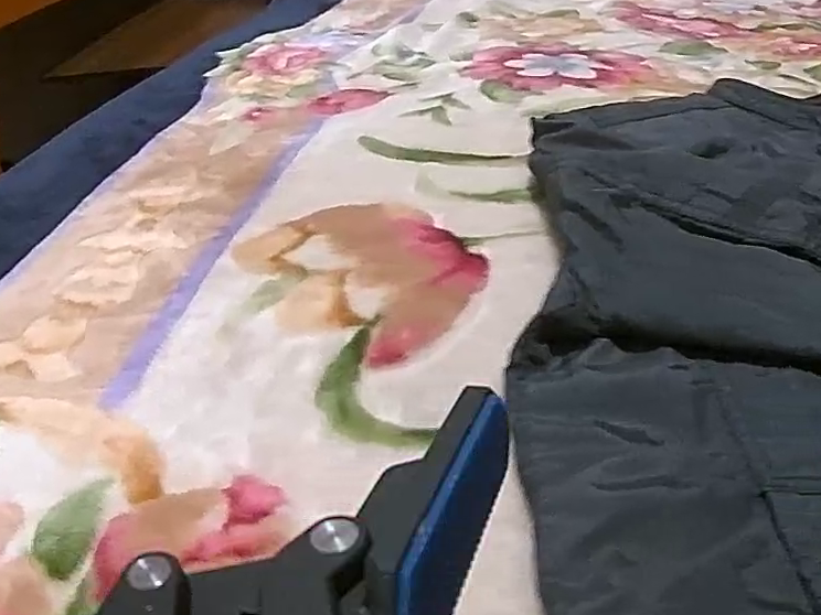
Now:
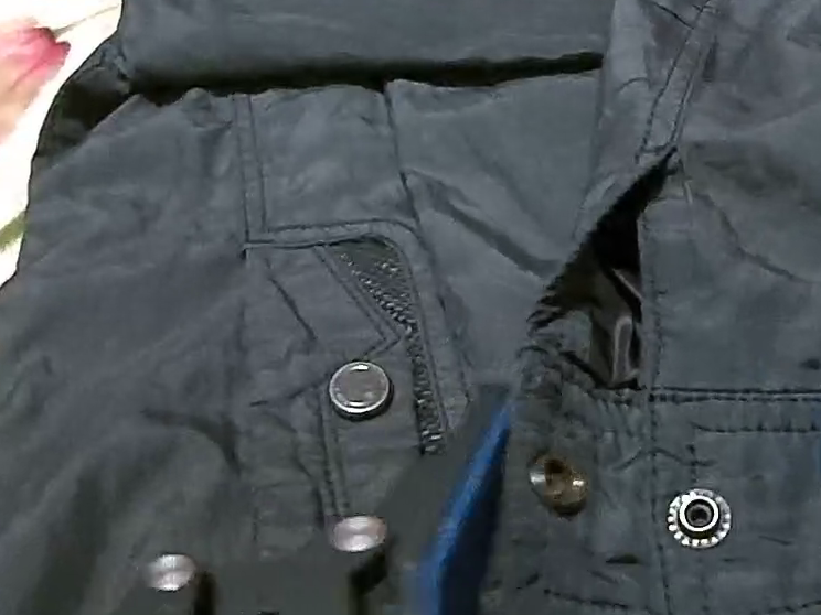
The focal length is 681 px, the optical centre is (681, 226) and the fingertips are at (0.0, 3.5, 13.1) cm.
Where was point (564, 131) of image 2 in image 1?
out of view
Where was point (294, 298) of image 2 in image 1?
[818, 528]
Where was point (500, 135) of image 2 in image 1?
out of view
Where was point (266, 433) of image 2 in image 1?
out of view
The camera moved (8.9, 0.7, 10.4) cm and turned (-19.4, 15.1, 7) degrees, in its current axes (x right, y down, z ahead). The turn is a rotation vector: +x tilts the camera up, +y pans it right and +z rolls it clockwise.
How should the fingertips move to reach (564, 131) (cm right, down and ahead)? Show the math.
Match in image 1: out of view, so can't triangulate
Depth by eye ~ 19.8 cm
Right of the camera = (x - centre x) * depth / focal length = (564 - 681) * 19.8 / 681 = -3.4 cm
Down from the camera = (y - centre y) * depth / focal length = (131 - 226) * 19.8 / 681 = -2.8 cm
From the fingertips = (right, down, depth) - fingertips = (-3.4, -2.8, 19.8) - (0.0, 3.5, 13.1) = (-3.4, -6.3, 6.7) cm
Would closing now pinch that exact spot? no
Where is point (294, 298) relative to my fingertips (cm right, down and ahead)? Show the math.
Match in image 1: (818, 528)
Lens distortion: too large to triangulate
Depth by eye ~ 14.1 cm
Right of the camera ~ -9.1 cm
Down from the camera ~ 1.7 cm
From the fingertips = (right, down, depth) - fingertips = (-9.1, 1.7, 14.1) - (0.0, 3.5, 13.1) = (-9.1, -1.8, 1.0) cm
Would closing now pinch that exact spot? no
